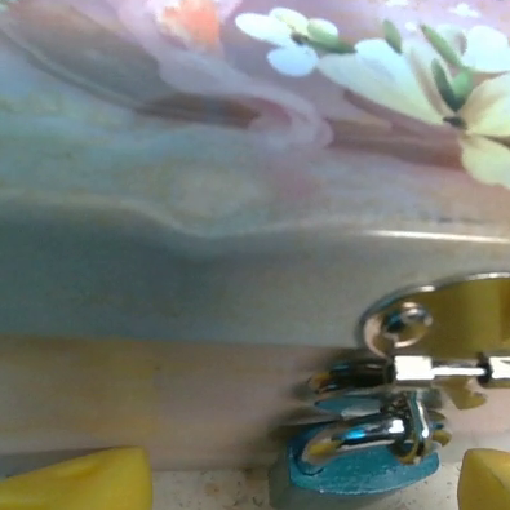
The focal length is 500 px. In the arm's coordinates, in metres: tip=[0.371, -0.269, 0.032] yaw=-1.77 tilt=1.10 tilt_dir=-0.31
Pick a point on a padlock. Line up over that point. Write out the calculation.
Padlock: pixel (351, 461)
Where the gripper would land: (303, 474)
Error right in the image ~ 0.008 m
Error up in the image ~ 0.001 m
Image right, in the arm's axes = (cos(yaw), sin(yaw)) = (cos(-1.77), sin(-1.77)) = (-0.198, -0.980)
Image up, in the arm's axes = (-sin(yaw), cos(yaw)) = (0.980, -0.198)
Move = error right * image right + error up * image up = 0.008 * (-0.198, -0.980) + 0.001 * (0.980, -0.198) = (-0.001, -0.008) m
New position = tip + move = (0.371, -0.269) + (-0.001, -0.008) = (0.370, -0.277) m
Length of the move = sqrt((-0.001)**2 + (-0.008)**2) = 0.008 m
Already lined up (within 0.02 m)? 0.008 < 0.02, so yes
